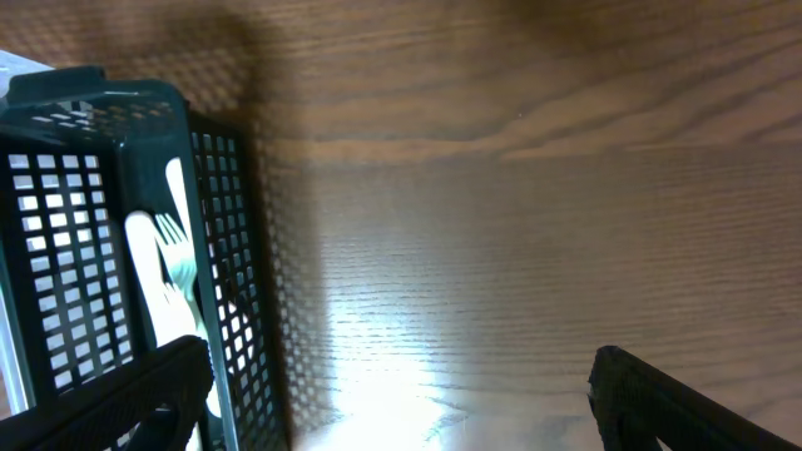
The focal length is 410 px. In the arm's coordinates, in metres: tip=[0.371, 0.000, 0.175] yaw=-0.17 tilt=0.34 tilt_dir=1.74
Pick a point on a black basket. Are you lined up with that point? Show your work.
Black basket: pixel (95, 132)
Going straight down, the gripper lands at: (430, 246)
Error right in the image ≈ -0.218 m
Error up in the image ≈ 0.076 m
Image right, in the arm's axes = (cos(yaw), sin(yaw)) = (cos(-0.17), sin(-0.17)) = (0.986, -0.169)
Image up, in the arm's axes = (-sin(yaw), cos(yaw)) = (0.169, 0.986)
Move = error right × image right + error up × image up = -0.218 × (0.986, -0.169) + 0.076 × (0.169, 0.986) = (-0.202, 0.112) m
Goal = tip + move = (0.371, 0.000) + (-0.202, 0.112) = (0.169, 0.112) m
Distance to move = √((-0.202)² + 0.112²) = 0.231 m
Lined up (within 0.02 m)? 0.231 ≥ 0.02, so no
